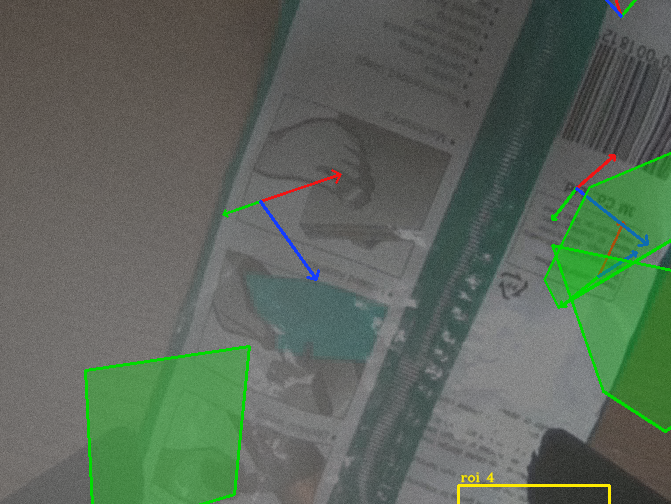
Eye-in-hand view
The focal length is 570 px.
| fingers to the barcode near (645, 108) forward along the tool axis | 9 cm |
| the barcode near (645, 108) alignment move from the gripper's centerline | right by 9 cm, up by 4 cm |
